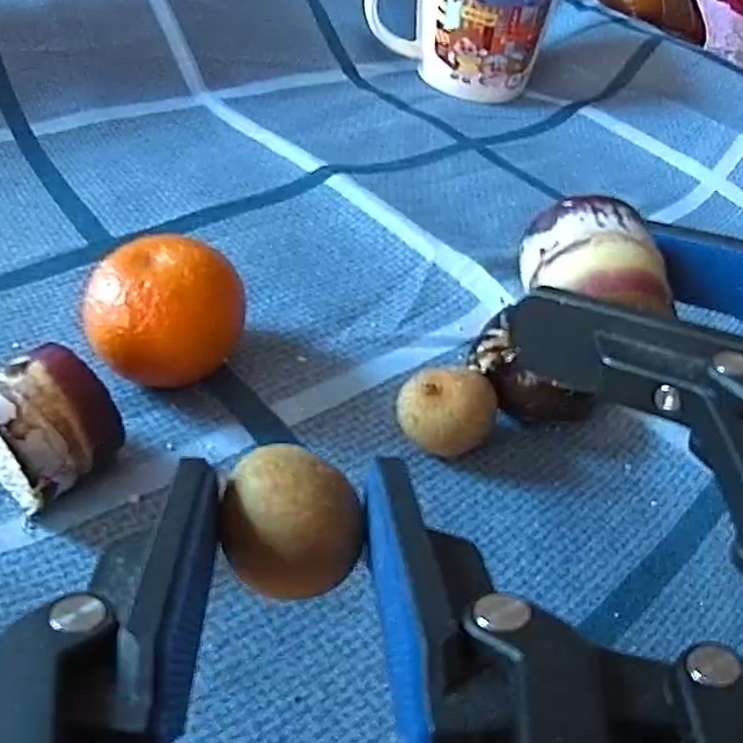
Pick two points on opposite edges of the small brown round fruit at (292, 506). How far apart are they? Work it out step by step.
Real size ≈ 2.7 cm
Edges: (292, 444), (292, 601)
Apparent size = 601 - 444 = 157 px
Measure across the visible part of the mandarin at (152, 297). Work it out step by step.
Real size ≈ 4.7 cm
Edges: (108, 253), (223, 368)
Apparent size = sqrt((223 - 108)^2 + (368 - 253)^2) = 163 px
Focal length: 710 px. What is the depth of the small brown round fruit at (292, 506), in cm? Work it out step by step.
Distance = focal length * real size / apparent size = 710 * 2.7 / 157 = 12.2 cm
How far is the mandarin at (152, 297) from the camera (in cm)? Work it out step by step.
Distance = focal length * real size / apparent size = 710 * 4.7 / 163 = 20.5 cm
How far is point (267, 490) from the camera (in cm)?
11.5
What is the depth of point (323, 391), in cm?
21.3
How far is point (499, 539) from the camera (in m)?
0.17
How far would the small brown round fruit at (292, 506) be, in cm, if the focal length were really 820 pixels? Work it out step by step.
Distance = focal length * real size / apparent size = 820 * 2.7 / 157 = 14.1 cm
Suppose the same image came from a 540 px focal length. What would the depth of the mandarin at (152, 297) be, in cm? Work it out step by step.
Distance = focal length * real size / apparent size = 540 * 4.7 / 163 = 15.6 cm
